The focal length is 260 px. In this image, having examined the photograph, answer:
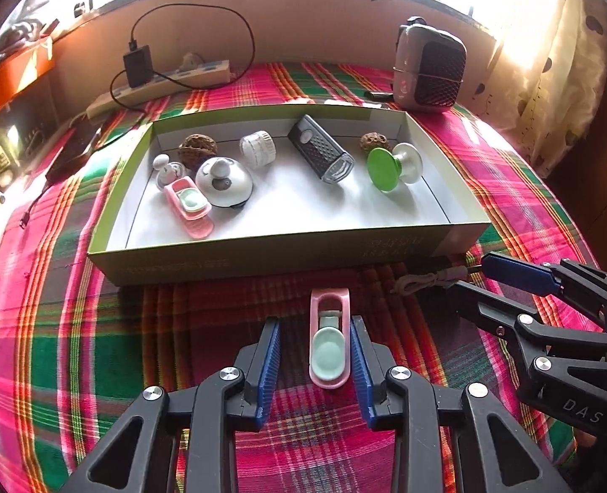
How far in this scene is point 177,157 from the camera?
20.6 centimetres

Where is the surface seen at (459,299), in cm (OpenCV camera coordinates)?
(8.1, 2.7, 11.6)

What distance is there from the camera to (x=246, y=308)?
133 mm

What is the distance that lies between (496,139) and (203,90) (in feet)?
1.546

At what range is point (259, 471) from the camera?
0.084 meters

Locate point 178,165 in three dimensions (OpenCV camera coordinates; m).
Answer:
(-0.094, -0.061, 0.173)

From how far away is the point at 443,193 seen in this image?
18.4 cm

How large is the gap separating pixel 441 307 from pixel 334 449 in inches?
4.01

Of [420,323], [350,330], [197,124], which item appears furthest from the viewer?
[197,124]

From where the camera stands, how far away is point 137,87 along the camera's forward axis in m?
0.297

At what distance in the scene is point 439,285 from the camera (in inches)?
5.64

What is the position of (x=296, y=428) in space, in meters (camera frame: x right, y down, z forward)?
(-0.004, 0.083, 0.098)

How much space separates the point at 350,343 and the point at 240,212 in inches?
4.35

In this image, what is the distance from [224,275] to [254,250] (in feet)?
0.093

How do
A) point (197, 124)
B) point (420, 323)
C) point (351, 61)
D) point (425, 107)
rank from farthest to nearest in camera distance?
point (351, 61)
point (425, 107)
point (197, 124)
point (420, 323)

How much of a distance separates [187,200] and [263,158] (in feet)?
0.229

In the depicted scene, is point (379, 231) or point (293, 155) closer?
point (379, 231)

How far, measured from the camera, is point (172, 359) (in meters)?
0.112

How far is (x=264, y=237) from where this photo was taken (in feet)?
0.380

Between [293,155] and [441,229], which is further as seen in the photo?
[293,155]

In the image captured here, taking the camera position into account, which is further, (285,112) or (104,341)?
(285,112)

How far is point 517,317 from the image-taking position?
0.081m

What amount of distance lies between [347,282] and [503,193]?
22.1 centimetres
